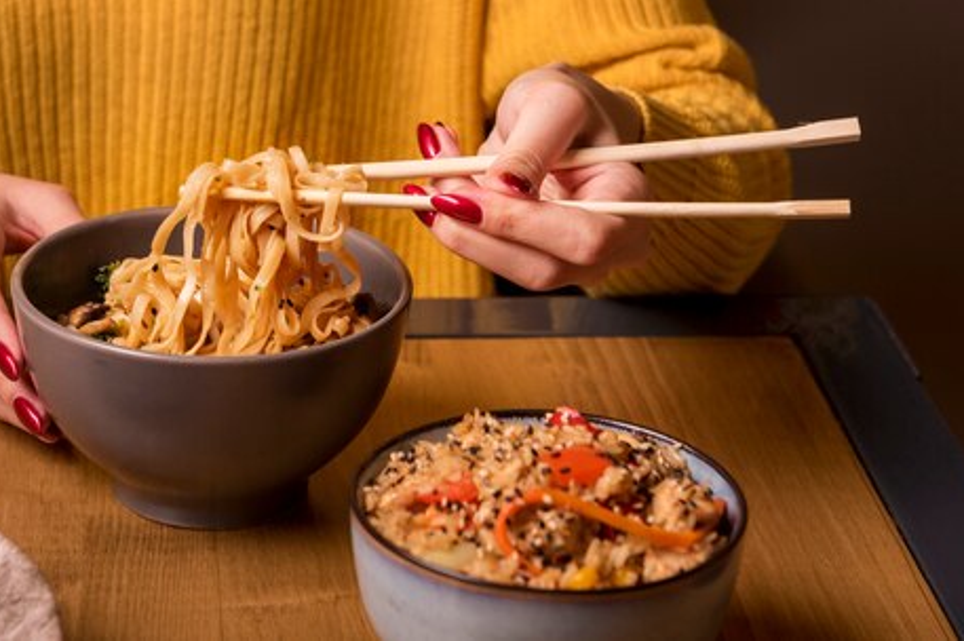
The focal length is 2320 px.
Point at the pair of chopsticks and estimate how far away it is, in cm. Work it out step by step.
Pixel: (614, 157)
Endpoints: (228, 195), (855, 138)
Apparent size = sqrt((855 - 228)^2 + (195 - 138)^2) = 630 px
Real size ≈ 21.6 cm
Depth = focal length * real size / apparent size = 2320 * 21.6 / 630 = 79.5 cm
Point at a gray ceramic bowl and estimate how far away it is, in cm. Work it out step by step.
Pixel: (199, 399)
Endpoints: (26, 348), (368, 420)
Apparent size = sqrt((368 - 26)^2 + (420 - 348)^2) = 349 px
Real size ≈ 11.5 cm
Depth = focal length * real size / apparent size = 2320 * 11.5 / 349 = 76.4 cm
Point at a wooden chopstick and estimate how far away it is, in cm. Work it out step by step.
Pixel: (587, 207)
Endpoints: (226, 195), (846, 214)
Apparent size = sqrt((846 - 226)^2 + (214 - 195)^2) = 620 px
Real size ≈ 21.1 cm
Depth = focal length * real size / apparent size = 2320 * 21.1 / 620 = 79.0 cm
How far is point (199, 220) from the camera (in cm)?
82.6
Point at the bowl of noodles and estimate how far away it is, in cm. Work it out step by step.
Pixel: (214, 342)
Endpoints: (45, 401), (403, 266)
Apparent size = sqrt((403 - 45)^2 + (401 - 266)^2) = 383 px
Real size ≈ 13.3 cm
Depth = focal length * real size / apparent size = 2320 * 13.3 / 383 = 80.6 cm
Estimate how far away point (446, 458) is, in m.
0.733
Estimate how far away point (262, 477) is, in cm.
77.3
